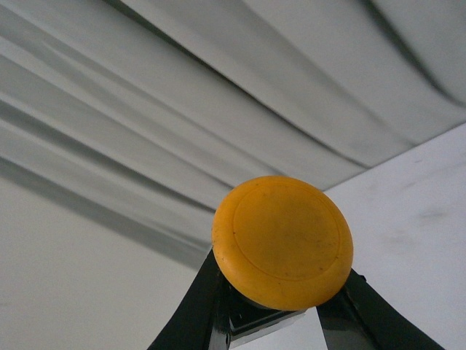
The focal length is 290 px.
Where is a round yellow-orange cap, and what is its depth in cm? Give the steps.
Pixel: (282, 242)
Endpoints: (212, 243), (352, 243)
Apparent size = 352 - 212 = 140 px
Actual size ≈ 3.6 cm
Depth = focal length × actual size / apparent size = 290 × 3.6 / 140 = 7.5 cm
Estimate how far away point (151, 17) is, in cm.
32.6
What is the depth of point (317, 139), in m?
0.448
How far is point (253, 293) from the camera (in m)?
0.066
